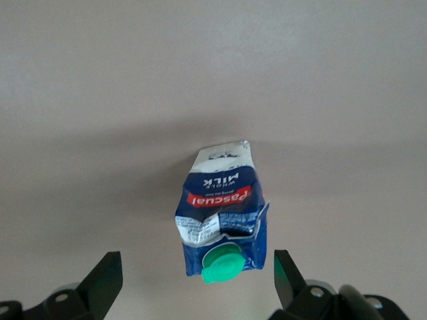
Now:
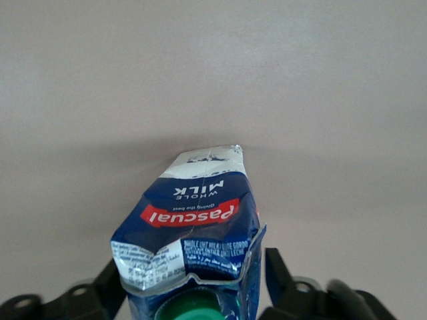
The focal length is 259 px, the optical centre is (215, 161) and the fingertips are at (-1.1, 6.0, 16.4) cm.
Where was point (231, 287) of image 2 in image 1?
[248, 240]
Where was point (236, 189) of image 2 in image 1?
[248, 179]
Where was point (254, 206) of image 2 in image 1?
[261, 190]
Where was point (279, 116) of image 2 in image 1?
[278, 115]
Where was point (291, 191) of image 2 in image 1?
[291, 175]
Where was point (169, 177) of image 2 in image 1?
[197, 171]
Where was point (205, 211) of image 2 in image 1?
[228, 195]
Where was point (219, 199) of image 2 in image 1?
[236, 186]
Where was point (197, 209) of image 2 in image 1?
[222, 194]
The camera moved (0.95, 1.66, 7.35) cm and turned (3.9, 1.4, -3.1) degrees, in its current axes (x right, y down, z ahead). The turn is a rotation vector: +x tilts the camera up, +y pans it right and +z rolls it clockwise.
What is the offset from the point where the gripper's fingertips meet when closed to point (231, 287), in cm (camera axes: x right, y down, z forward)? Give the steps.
Same point in image 1: (248, 240)
Lens distortion: small
Without the rotation = (248, 240) rotated by (-3.9, -1.4, 3.1) degrees = (237, 261)
Disparity in y = 261 - 287 = -26 px
Pixels from centre = 261 - 161 = 100 px
Depth = (focal length · move down - pixels from centre · move ahead) / disparity = (259 · 1.66 - 100 · 7.35) / (-26) = (429.94 - 735) / (-26) = -305.06 / (-26) = 11.7 cm
Right of the camera = (x - centre x) · depth / focal length = (231 - 215) · 11.7 / 259 = 0.7 cm
Down from the camera = (y - centre y) · depth / focal length = (287 - 161) · 11.7 / 259 = 5.7 cm
From the fingertips = (right, down, depth) - fingertips = (0.7, 5.7, 11.7) - (-1.1, 6.0, 16.4) = (1.8, -0.3, -4.7) cm
Would the fingertips close on that exact spot? maybe
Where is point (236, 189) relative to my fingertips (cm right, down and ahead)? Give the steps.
Same point in image 1: (248, 179)
Lens distortion: small
Without the rotation = (248, 179) rotated by (-3.9, -1.4, 3.1) degrees = (240, 198)
Disparity in y = 198 - 189 = 9 px, too small to triangulate
Depth ≈ 16.9 cm
Right of the camera = (x - centre x) · depth / focal length = (236 - 215) · 16.9 / 259 = 1.4 cm
Down from the camera = (y - centre y) · depth / focal length = (189 - 161) · 16.9 / 259 = 1.8 cm
From the fingertips = (right, down, depth) - fingertips = (1.4, 1.8, 16.9) - (-1.1, 6.0, 16.4) = (2.5, -4.2, 0.5) cm
Would the fingertips close on that exact spot? no
